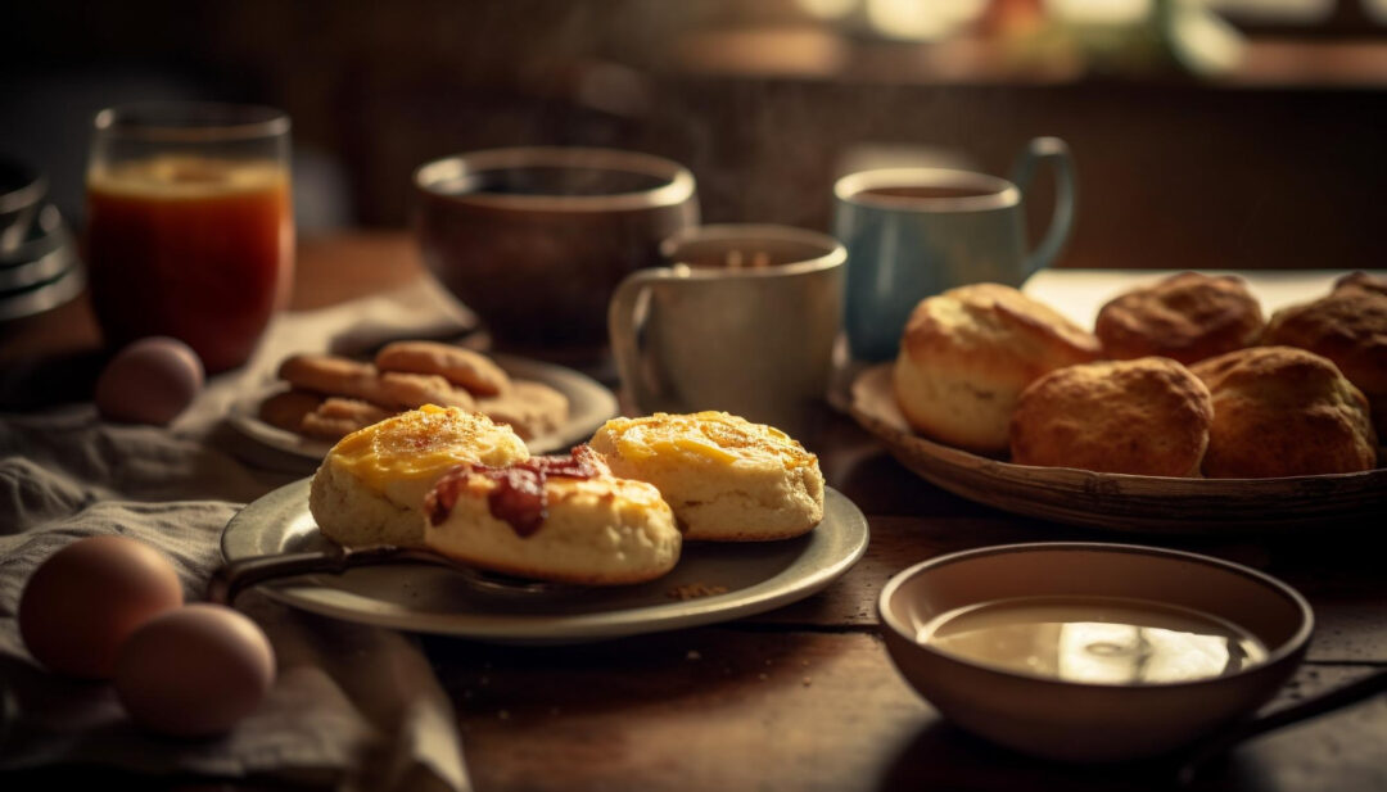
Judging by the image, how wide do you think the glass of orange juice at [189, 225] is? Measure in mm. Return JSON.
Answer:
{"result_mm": 108}
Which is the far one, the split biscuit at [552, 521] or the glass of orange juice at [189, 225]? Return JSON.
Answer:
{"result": "glass of orange juice"}
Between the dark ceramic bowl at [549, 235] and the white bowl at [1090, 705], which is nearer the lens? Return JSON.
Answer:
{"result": "white bowl"}
